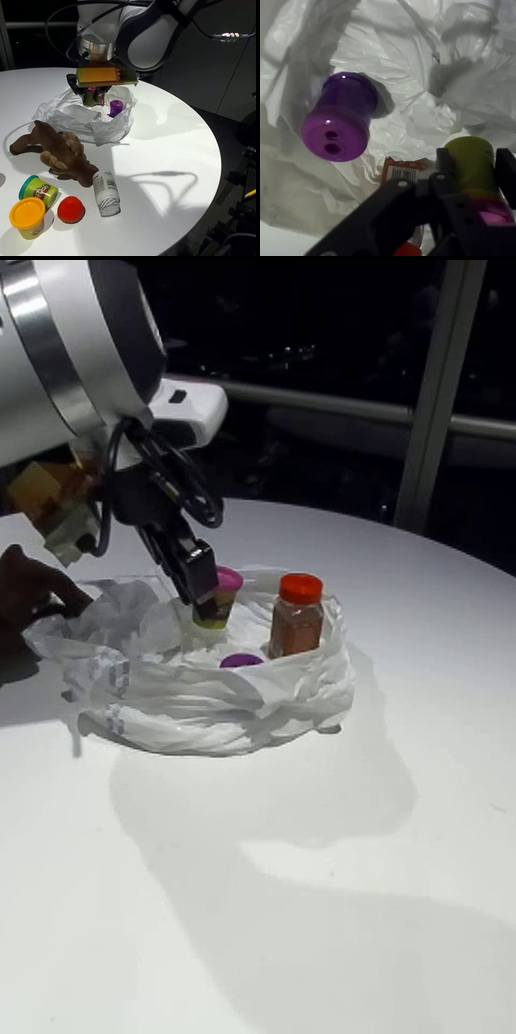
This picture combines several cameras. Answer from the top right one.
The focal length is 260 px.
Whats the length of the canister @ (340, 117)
around 6.8 cm
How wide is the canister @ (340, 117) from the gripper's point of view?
around 3.8 cm
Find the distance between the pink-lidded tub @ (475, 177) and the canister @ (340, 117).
around 9.5 cm
